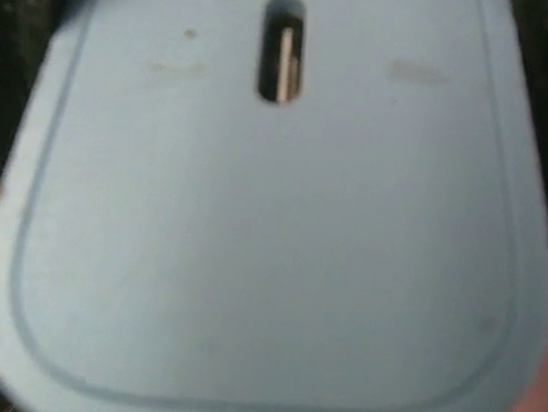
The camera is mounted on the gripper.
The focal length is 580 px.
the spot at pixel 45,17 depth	3.9 cm
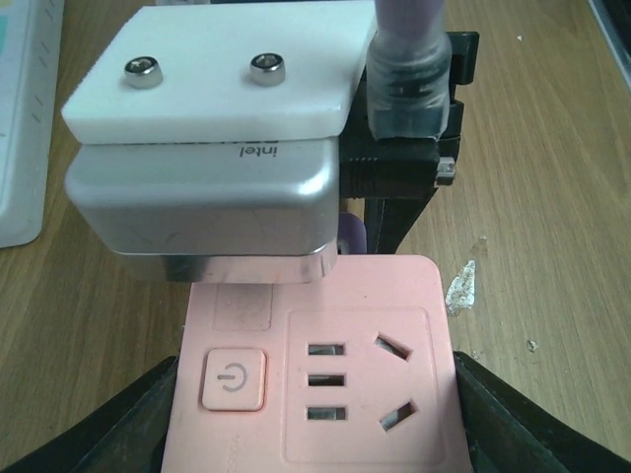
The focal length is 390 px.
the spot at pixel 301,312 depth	8.5 cm
